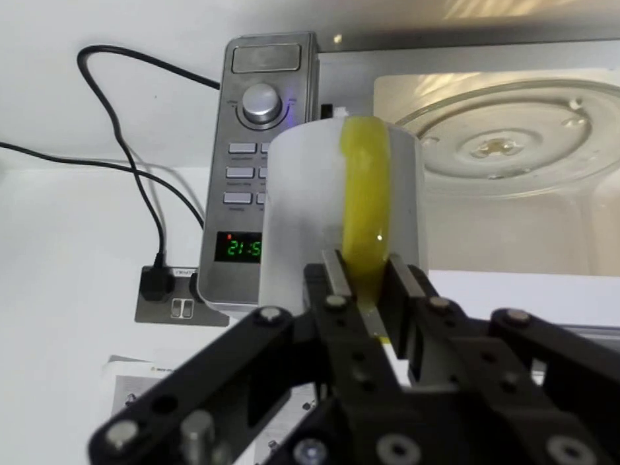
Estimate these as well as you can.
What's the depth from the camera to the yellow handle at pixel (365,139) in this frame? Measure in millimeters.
I'd estimate 166 millimeters.
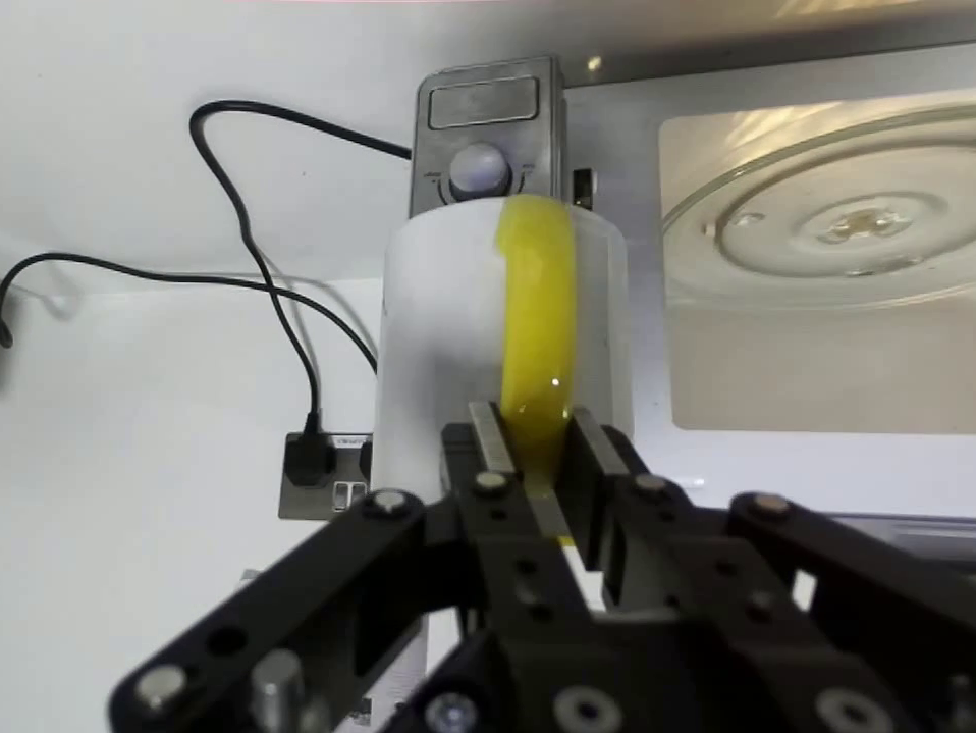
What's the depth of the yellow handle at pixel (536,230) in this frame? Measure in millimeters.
I'd estimate 168 millimeters.
